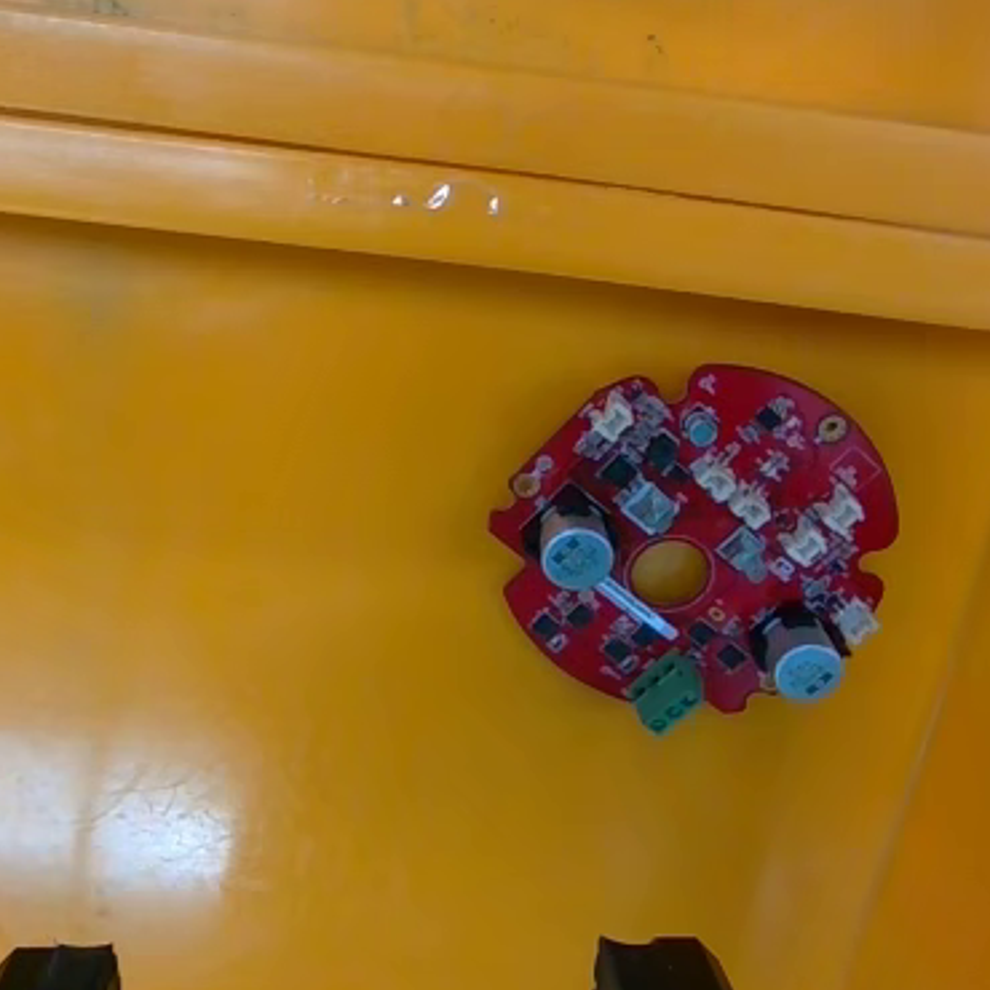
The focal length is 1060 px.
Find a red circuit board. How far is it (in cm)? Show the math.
Location: (790, 456)
Opposite edges: (562, 668), (834, 407)
Size in the image = √((834 - 562)² + (668 - 407)²) = 377 px
Physical size ≈ 9.0 cm
Depth = focal length × physical size / size in the image = 1060 × 9.0 / 377 = 25.3 cm
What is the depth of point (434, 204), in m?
0.170
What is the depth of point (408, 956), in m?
0.297
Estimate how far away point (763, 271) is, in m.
0.174
